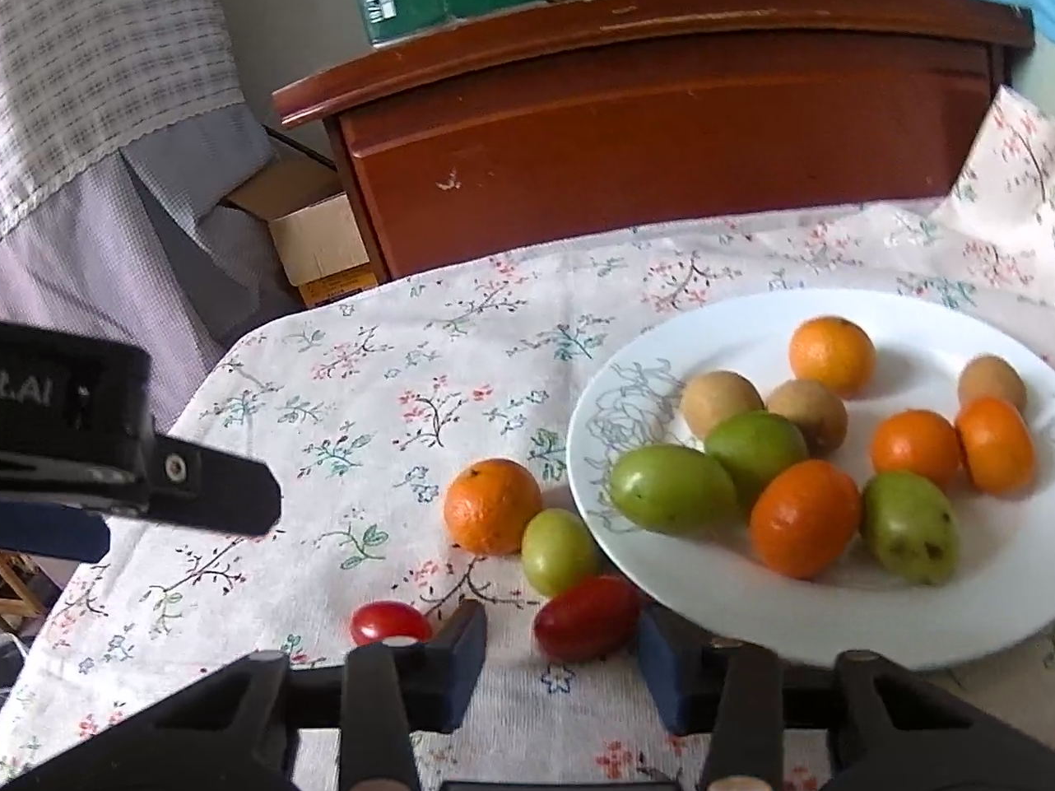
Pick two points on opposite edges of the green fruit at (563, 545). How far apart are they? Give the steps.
Physical span ≈ 2.3 cm
Endpoints: (522, 568), (590, 532)
Span in pixels = √((590 − 522)² + (568 − 532)²) = 77 px
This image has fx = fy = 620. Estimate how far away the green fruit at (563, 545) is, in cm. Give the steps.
Distance = focal length × physical span ÷ span in pixels = 620 × 2.3 ÷ 77 = 18.5 cm
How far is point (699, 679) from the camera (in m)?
0.093
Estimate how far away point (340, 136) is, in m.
0.340
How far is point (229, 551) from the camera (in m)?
0.238
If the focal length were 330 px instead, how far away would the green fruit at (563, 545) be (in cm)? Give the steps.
Distance = focal length × physical span ÷ span in pixels = 330 × 2.3 ÷ 77 = 9.9 cm
